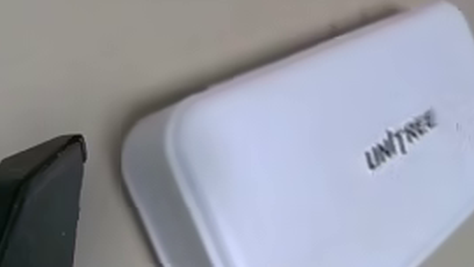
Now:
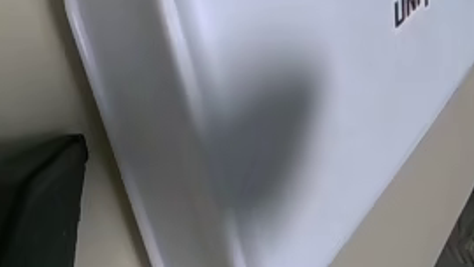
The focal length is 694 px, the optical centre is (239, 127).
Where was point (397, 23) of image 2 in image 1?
[371, 167]
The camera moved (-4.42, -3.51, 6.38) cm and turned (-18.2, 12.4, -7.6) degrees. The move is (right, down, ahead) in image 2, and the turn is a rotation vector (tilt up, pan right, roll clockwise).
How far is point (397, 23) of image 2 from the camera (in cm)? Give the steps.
In image 1: (371, 167)
Lens distortion: small
With the camera's turn undone = (371, 167) rotated by (18.2, -12.4, 7.6) degrees = (228, -49)
Disparity in x = 228 - 397 = -169 px
Pixels from centre = 228 - 239 = -11 px
Depth = (focal length · move right - pixels from centre · move ahead) / disparity = (694 · (-4.42) - (-11) · 6.38) / (-169) = (-3067.48 - (-70.18)) / (-169) = -2997.3 / (-169) = 17.7 cm
